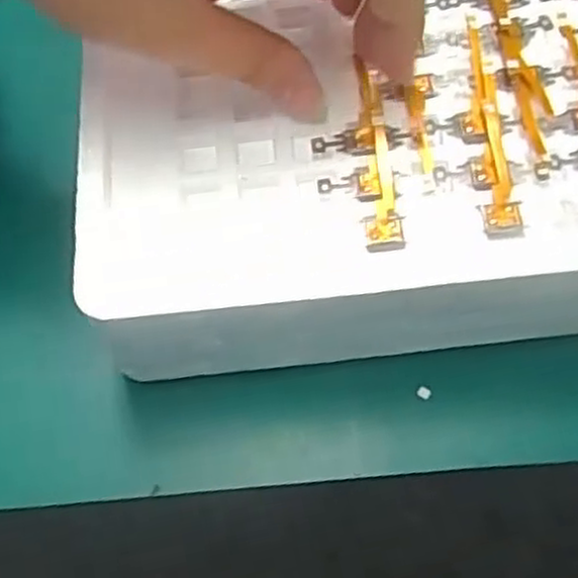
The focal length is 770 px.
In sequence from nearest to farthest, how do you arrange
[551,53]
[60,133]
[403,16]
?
[403,16], [551,53], [60,133]

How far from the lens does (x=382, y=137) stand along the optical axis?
23.6 centimetres

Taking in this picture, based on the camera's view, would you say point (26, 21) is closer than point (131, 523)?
No

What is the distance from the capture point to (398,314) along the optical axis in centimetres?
21.7

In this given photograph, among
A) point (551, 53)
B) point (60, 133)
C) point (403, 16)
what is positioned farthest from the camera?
point (60, 133)

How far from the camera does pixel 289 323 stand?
21.5 centimetres

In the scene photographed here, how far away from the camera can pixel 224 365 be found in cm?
24.2

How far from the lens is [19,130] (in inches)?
11.78

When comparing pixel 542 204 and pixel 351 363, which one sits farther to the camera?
pixel 351 363

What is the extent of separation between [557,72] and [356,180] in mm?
76

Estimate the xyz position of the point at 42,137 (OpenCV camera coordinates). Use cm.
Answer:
(-9.4, -5.8, 29.8)

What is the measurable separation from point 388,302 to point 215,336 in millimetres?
51

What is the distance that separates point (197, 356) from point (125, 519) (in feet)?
0.17

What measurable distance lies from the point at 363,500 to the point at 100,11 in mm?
152

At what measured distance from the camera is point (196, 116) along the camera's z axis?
24.5cm

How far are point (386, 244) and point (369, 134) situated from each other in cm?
3.8

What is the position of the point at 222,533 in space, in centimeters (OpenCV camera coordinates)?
(-1.9, 7.1, 22.2)

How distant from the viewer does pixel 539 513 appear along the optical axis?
0.22 meters

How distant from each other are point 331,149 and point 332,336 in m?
0.06

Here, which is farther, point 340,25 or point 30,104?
point 30,104

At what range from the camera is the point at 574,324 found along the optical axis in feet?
0.79

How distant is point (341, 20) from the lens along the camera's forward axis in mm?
253

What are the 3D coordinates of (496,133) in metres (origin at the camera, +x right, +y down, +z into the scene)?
(0.064, -0.048, 0.234)
